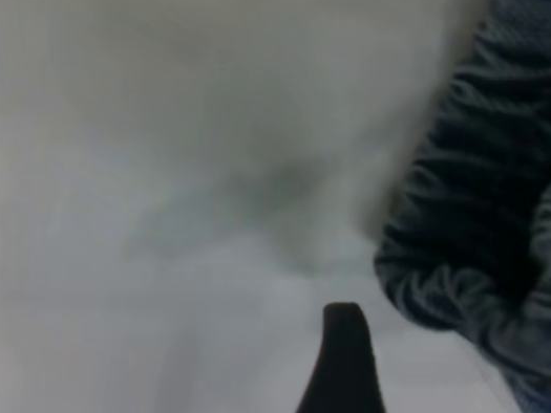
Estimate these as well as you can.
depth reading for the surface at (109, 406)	157 millimetres
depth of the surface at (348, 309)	119 millimetres
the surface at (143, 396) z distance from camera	157 millimetres
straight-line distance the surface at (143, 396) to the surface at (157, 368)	9 millimetres
